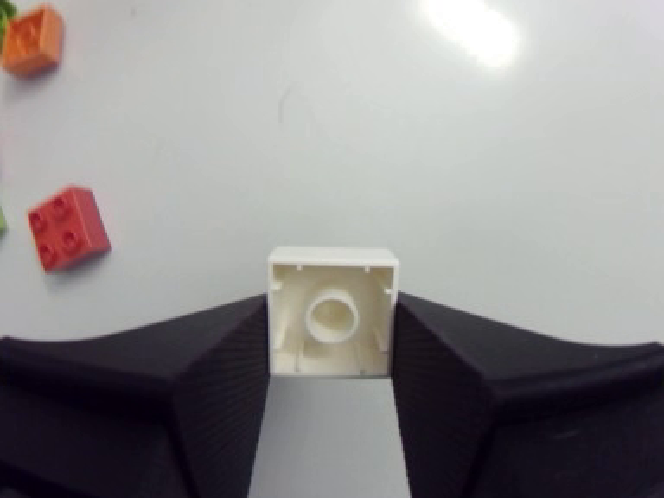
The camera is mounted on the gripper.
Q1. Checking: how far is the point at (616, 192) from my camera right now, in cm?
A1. 18

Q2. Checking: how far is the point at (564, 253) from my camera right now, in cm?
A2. 18

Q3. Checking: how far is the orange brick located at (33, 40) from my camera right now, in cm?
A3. 14

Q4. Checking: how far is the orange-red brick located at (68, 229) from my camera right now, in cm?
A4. 14

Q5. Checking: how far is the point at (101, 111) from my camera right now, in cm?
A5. 16

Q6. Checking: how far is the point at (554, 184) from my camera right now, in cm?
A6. 18

